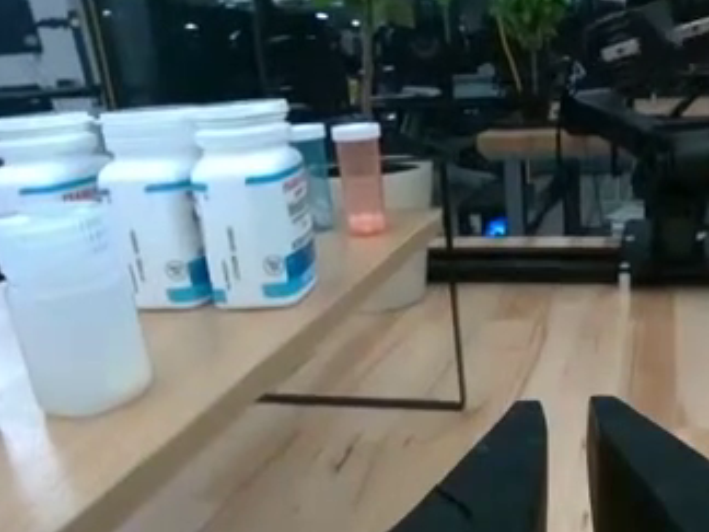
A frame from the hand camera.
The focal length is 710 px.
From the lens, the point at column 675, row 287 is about 26.9 inches away.
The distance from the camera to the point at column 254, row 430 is 20.7 inches.
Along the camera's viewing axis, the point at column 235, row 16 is 172.2 inches out.
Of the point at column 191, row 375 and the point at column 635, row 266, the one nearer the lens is the point at column 191, row 375.
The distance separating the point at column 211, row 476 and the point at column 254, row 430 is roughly 2.3 inches.
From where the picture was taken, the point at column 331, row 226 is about 17.7 inches away.
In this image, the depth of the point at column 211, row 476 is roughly 18.7 inches.
